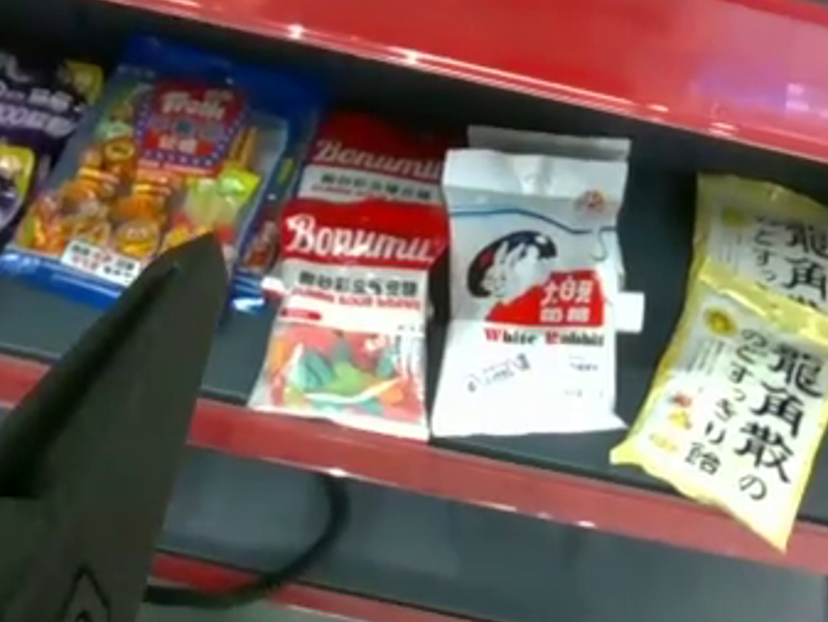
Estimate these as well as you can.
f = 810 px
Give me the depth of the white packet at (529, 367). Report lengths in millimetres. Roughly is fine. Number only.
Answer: 585
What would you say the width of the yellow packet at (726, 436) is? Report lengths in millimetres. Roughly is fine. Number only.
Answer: 129
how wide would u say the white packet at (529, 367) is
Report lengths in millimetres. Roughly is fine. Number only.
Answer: 125
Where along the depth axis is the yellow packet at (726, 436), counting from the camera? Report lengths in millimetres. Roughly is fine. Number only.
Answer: 586
